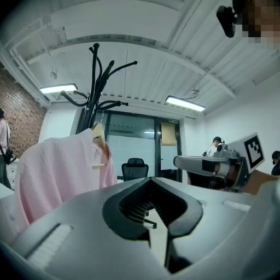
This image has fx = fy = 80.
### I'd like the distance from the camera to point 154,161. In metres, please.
I'd estimate 2.556 metres.

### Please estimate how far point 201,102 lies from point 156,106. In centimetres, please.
approx 148.8 centimetres

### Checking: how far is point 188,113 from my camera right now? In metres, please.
The camera is 2.661 metres from point 188,113.

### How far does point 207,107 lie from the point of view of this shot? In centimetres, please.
Around 223.7 centimetres.

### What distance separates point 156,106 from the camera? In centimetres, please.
Approximately 249.0 centimetres.

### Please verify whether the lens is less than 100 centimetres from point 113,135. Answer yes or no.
No

